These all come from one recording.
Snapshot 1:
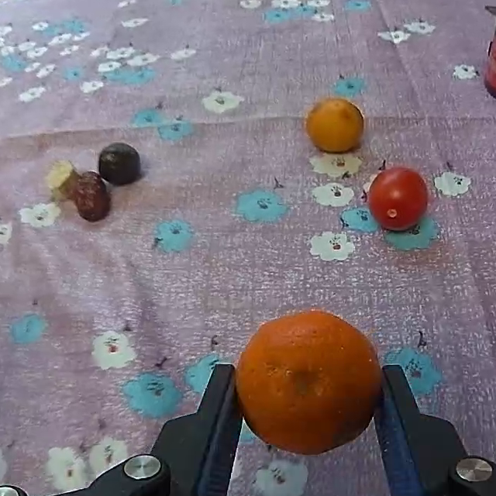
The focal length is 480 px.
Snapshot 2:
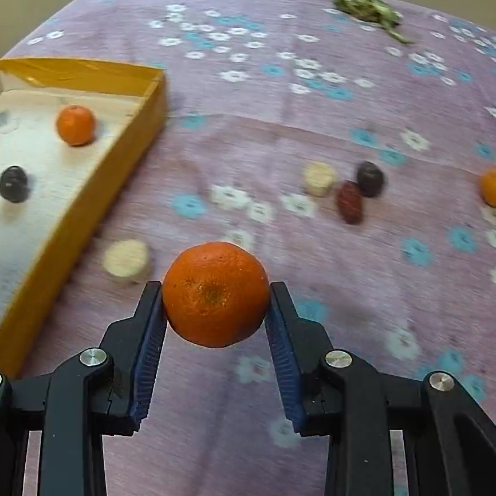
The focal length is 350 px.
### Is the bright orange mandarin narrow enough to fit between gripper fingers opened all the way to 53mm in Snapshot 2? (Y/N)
Y

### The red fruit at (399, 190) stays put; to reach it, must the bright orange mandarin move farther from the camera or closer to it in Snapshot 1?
Farther

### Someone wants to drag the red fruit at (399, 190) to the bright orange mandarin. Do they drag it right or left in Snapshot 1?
Left

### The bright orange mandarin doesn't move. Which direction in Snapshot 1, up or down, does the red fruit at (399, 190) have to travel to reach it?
Down

